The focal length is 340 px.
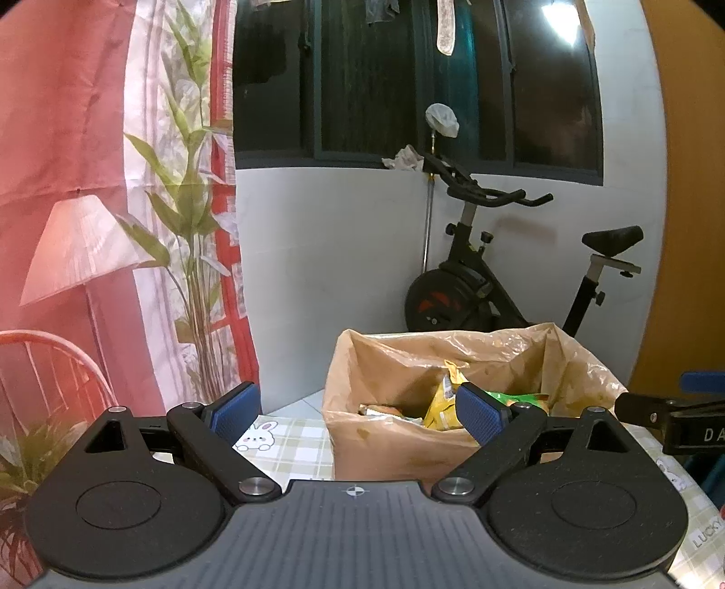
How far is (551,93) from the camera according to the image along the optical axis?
1164 mm

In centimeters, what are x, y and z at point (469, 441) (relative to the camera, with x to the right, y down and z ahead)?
(8.6, 10.3, 23.5)

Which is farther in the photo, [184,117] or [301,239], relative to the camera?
[301,239]

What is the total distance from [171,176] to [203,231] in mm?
155

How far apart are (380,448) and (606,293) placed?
134.8cm

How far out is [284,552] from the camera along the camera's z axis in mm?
43

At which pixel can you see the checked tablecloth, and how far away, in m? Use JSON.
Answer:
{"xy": [290, 449], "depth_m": 0.517}

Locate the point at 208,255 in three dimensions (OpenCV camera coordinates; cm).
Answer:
(-32.6, -11.2, 68.8)

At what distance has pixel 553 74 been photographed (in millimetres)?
1120

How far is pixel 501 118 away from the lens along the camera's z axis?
1.447 meters

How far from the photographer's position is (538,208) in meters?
1.306

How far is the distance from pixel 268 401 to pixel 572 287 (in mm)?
1393

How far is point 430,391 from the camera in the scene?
438 millimetres

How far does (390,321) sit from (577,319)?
92.7cm

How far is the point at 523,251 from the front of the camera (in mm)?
1414

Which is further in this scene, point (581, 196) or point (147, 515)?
point (581, 196)

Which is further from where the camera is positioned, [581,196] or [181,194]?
[581,196]

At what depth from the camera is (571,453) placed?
6.4 centimetres
